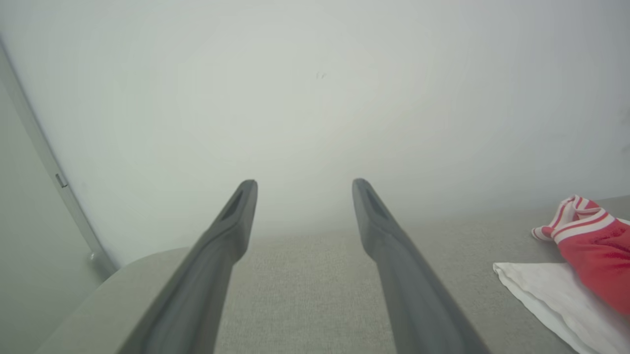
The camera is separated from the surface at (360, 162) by 21.9 in.
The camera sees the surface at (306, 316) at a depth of 10.1 in.
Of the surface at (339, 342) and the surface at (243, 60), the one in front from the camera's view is the surface at (339, 342).
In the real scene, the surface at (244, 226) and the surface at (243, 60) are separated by 18.9 in, point to point.
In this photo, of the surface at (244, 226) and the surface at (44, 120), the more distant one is the surface at (44, 120).
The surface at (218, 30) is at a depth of 18.3 in.
